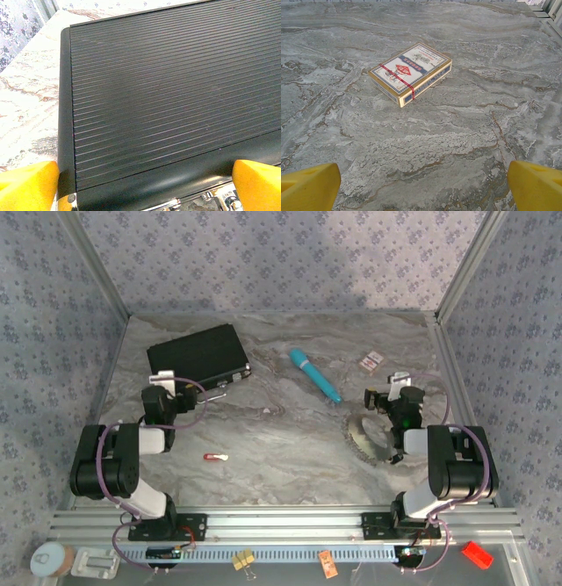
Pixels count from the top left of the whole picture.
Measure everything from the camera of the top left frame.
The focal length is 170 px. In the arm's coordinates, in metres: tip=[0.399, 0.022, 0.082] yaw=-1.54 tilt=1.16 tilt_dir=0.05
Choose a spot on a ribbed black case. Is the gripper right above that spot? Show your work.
Ribbed black case: pixel (176, 88)
Going straight down, the gripper lands at: (145, 171)
Offset right in the image ≈ 0.024 m
Offset up in the image ≈ 0.060 m
Image right, in the arm's axes = (cos(yaw), sin(yaw)) = (cos(-1.54), sin(-1.54)) = (0.031, -1.000)
Image up, in the arm's axes = (-sin(yaw), cos(yaw)) = (1.000, 0.031)
Move = offset right × image right + offset up × image up = 0.024 × (0.031, -1.000) + 0.060 × (1.000, 0.031) = (0.061, -0.022) m
Goal = tip + move = (0.399, 0.022) + (0.061, -0.022) = (0.460, 0.000) m
Length of the move = √(0.061² + (-0.022)²) = 0.065 m
Lined up (within 0.02 m)? 0.065 ≥ 0.02, so no
